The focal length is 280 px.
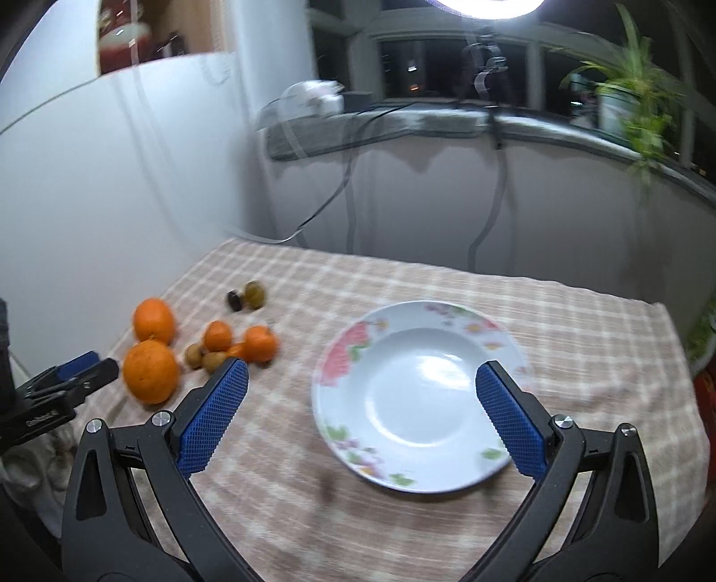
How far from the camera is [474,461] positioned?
0.150 meters

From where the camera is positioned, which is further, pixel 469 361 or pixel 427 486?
pixel 469 361

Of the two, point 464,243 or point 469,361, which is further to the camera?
point 464,243

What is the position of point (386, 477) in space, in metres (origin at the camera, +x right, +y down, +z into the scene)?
(0.018, 0.128, 0.147)

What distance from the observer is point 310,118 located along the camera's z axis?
461 millimetres

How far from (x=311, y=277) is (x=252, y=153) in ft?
1.230

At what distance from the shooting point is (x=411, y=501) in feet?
0.494

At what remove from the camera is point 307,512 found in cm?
14.9

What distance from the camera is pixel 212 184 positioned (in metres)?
0.468

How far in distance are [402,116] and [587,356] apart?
1.423ft

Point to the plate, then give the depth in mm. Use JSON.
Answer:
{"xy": [447, 485], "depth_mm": 135}

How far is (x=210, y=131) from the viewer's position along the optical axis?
0.422 m

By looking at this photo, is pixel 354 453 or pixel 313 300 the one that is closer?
pixel 354 453

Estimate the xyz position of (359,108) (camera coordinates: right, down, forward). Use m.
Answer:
(-0.001, -0.335, 0.452)

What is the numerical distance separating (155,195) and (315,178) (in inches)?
12.65

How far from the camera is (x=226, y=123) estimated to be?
0.452 metres

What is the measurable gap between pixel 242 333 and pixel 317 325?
0.095m

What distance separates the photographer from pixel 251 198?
1.913 ft
